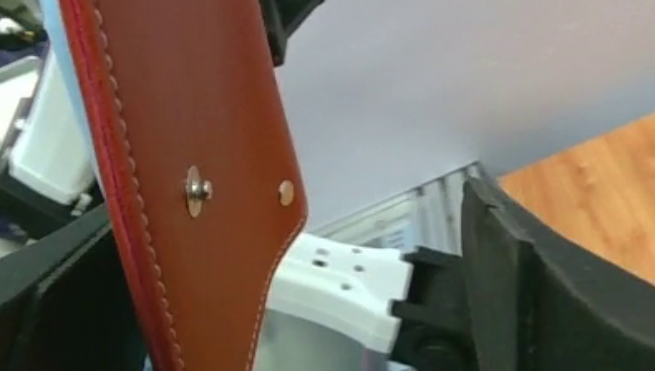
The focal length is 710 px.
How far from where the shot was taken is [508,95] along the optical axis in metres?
0.79

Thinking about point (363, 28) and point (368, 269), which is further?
point (363, 28)

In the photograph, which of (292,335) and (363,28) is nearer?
(363,28)

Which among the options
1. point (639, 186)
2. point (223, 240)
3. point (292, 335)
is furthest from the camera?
point (292, 335)

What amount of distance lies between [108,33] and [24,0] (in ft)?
2.28

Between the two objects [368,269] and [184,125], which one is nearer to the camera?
[184,125]

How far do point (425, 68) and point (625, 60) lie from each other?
21.6 centimetres

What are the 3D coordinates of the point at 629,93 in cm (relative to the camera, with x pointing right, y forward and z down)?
(33.5, 77.5, -10.2)

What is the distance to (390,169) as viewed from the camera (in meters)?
0.86

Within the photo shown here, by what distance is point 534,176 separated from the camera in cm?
77.7

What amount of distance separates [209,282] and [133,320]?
0.02 metres

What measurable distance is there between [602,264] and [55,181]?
466 mm

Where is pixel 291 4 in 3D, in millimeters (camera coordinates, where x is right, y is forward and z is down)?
(-14, 274, -71)

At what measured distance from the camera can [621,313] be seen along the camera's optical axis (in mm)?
79

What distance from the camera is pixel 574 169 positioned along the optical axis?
754 mm

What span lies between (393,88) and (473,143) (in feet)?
0.39

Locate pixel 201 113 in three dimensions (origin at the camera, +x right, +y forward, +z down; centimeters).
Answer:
(-2.1, 11.9, -1.2)

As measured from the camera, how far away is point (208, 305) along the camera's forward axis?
11.8 cm

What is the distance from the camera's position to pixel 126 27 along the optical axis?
0.10m

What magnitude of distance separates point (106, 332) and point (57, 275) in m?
0.02

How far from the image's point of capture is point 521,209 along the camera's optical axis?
12.4 centimetres

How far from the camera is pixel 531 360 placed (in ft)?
0.32

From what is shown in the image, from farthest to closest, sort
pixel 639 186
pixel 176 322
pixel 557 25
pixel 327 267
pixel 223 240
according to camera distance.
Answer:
pixel 557 25, pixel 639 186, pixel 327 267, pixel 223 240, pixel 176 322
